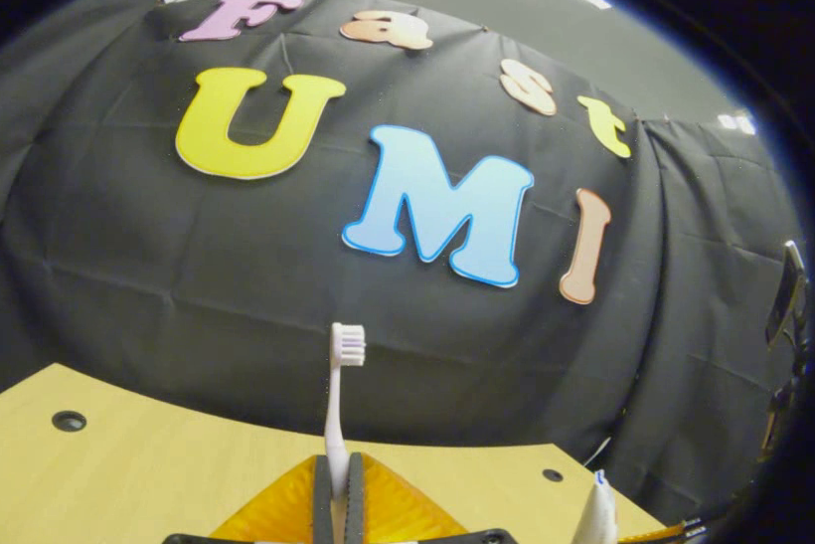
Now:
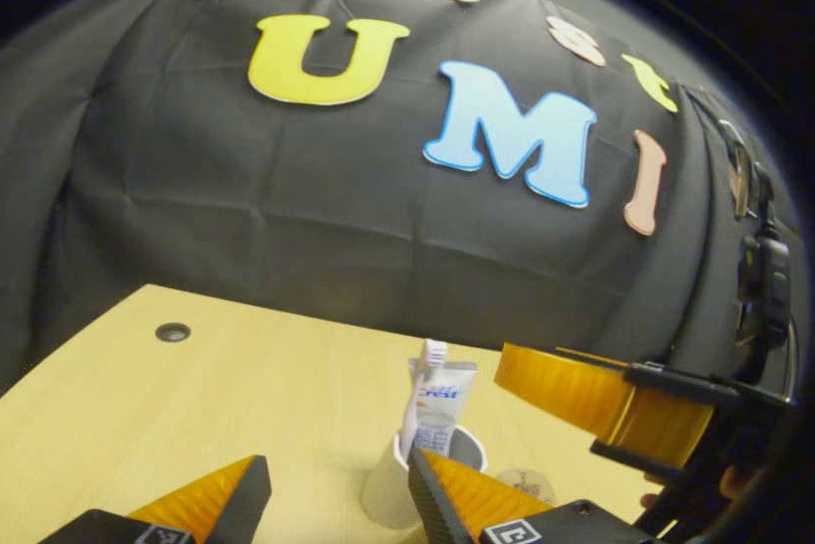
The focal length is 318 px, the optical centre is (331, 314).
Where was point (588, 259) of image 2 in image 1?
[521, 340]
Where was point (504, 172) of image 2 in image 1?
[426, 255]
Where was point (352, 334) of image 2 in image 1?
[257, 431]
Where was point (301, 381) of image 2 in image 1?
[193, 485]
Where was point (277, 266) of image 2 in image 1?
[183, 354]
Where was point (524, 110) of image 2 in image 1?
[455, 181]
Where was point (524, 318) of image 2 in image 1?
[449, 407]
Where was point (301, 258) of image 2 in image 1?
[207, 347]
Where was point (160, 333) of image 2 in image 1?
[57, 420]
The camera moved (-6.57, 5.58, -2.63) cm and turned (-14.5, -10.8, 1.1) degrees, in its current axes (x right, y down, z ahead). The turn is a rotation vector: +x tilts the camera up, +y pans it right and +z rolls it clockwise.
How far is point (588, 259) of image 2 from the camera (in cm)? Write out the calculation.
Same point in image 1: (521, 340)
Lens distortion: too large to triangulate
Estimated depth ≈ 54.6 cm
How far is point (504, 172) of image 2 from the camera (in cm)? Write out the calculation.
Same point in image 1: (426, 255)
Lens distortion: too large to triangulate
Estimated depth ≈ 53.0 cm
